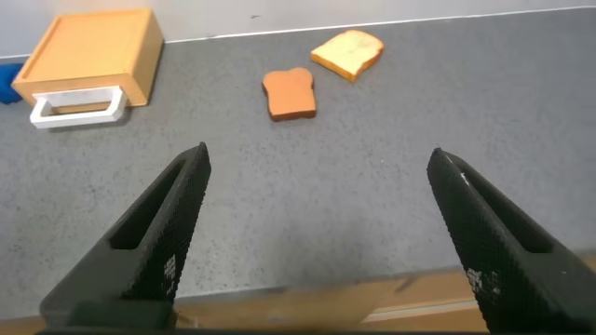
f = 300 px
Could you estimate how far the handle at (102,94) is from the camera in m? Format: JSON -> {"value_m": 0.527}
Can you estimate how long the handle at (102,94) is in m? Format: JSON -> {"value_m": 0.154}
